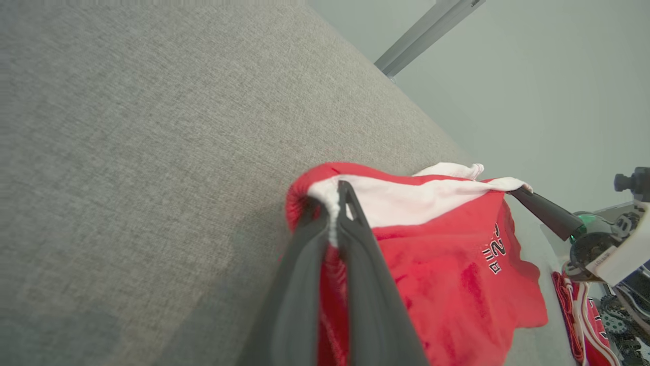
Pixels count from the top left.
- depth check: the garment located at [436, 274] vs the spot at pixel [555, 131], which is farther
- The spot at pixel [555, 131].
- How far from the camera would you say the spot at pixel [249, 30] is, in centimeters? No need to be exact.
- About 19 cm.
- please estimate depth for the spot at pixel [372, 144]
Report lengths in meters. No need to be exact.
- About 0.22 m.
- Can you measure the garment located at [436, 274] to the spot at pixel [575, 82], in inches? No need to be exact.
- About 28 in.
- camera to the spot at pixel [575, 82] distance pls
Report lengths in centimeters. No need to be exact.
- About 57 cm.
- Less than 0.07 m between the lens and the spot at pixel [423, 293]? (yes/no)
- No.
